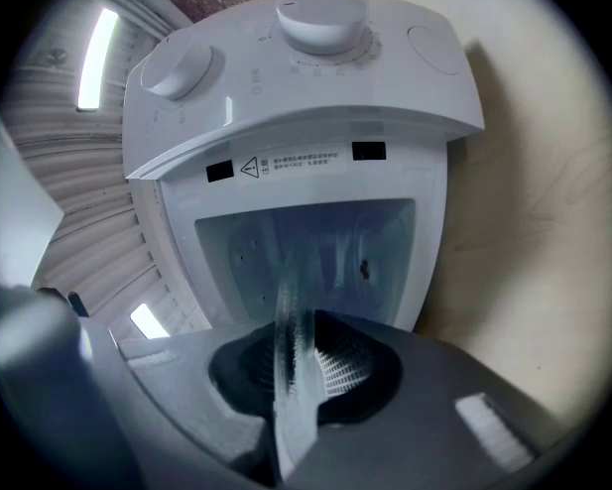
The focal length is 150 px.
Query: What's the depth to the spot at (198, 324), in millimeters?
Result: Around 1847mm.
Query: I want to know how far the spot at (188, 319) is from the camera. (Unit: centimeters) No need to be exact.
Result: Roughly 181cm.
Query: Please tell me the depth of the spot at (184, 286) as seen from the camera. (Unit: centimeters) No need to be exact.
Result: Around 160cm.
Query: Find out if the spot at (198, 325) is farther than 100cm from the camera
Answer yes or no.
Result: yes
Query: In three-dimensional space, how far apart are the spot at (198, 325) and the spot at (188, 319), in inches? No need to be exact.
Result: They're about 7in apart.
